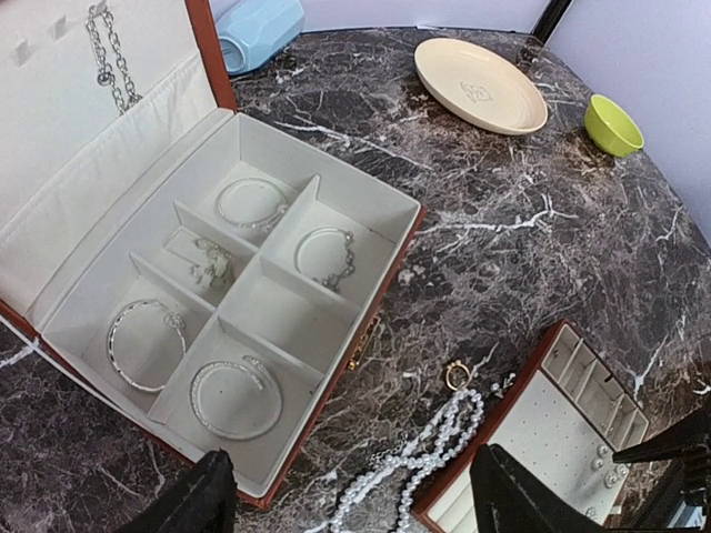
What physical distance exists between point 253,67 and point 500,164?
11.83 inches

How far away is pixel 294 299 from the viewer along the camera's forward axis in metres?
0.282

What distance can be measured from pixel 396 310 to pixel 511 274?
5.01 inches

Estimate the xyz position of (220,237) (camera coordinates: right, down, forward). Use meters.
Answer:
(-0.093, -0.023, 0.272)

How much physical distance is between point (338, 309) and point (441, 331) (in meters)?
0.092

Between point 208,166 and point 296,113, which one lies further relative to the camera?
point 296,113

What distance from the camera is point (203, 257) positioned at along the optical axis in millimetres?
279

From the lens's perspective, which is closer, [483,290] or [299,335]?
[299,335]

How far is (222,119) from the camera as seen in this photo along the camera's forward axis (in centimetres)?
27.8

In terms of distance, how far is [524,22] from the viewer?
2.174 ft

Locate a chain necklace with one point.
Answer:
[106,54]

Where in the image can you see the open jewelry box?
(277, 300)

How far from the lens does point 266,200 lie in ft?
1.036

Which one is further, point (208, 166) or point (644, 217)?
point (644, 217)

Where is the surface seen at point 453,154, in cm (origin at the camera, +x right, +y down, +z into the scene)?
(11.9, -12.5, 39.9)

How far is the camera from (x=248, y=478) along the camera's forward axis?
0.221 m

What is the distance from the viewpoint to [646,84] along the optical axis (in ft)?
1.776

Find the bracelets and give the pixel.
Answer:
[253, 202]

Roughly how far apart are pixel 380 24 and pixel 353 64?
178mm

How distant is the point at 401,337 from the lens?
0.957ft
